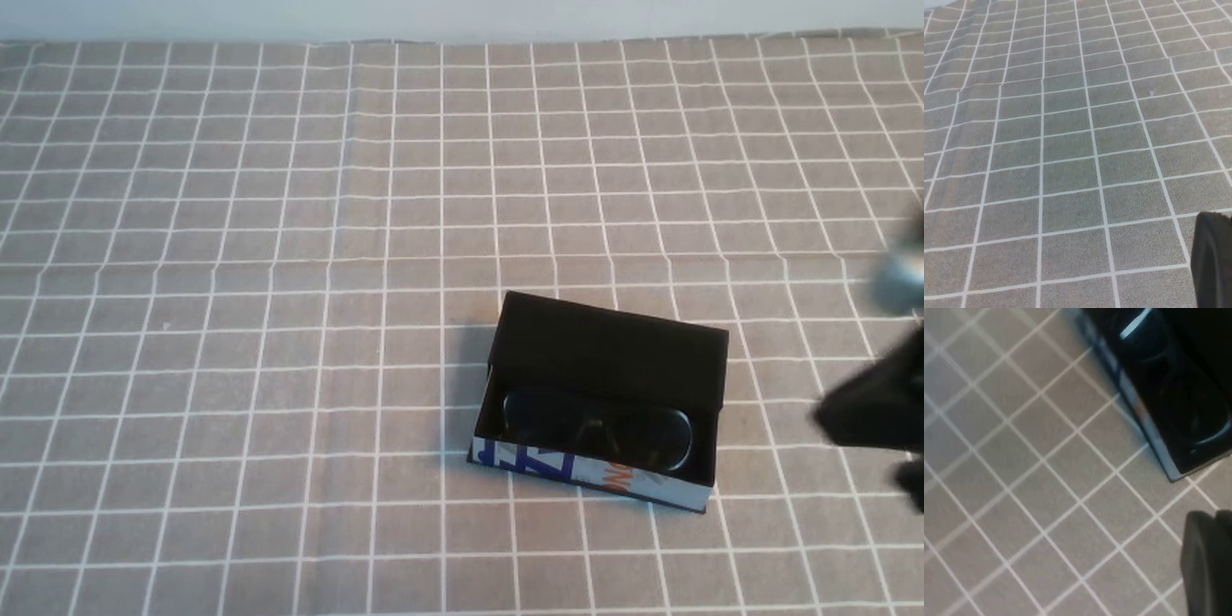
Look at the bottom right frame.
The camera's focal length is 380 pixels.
[request] What's the distance to the spot at pixel 1076,531 from the camera position in cm? Tell me briefly.
[reply] Its depth is about 31.5 cm.
[request] What's the 3D distance the spot at pixel 1097,471 to the spot at pixel 1133,357 in cm? Tell me briefly.
[reply] Approximately 9.6 cm.
[request] distance camera the spot at pixel 1038,435
I need it in cm. Tell me briefly.
[reply] Depth: 33.1 cm.
[request] Tell me the distance between the camera and the spot at pixel 1108,579. I need it in cm. Tell me briefly.
[reply] Looks like 30.7 cm.
